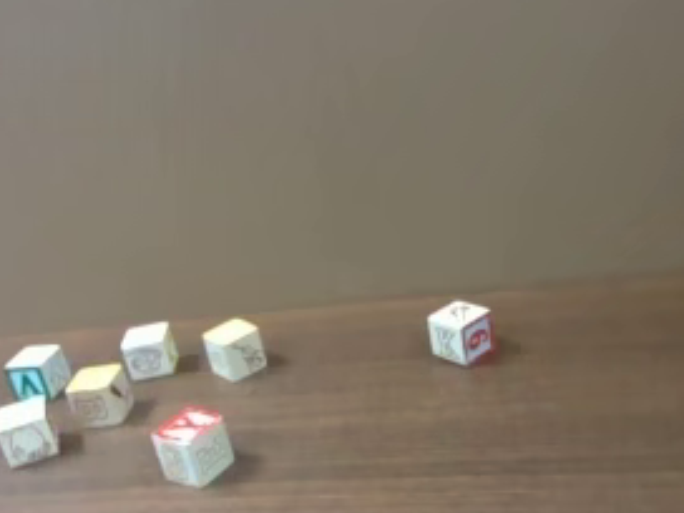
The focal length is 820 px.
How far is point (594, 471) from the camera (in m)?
0.411
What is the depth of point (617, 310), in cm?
56.7
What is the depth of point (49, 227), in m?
0.662
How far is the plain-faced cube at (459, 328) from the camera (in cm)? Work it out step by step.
Actual size ≈ 3.9 cm
Endpoints: (455, 303), (465, 363)
Size in pixels = √((465 − 455)² + (363 − 303)²) = 61 px
Depth = focal length × actual size / size in pixels = 820 × 3.9 / 61 = 52.4 cm
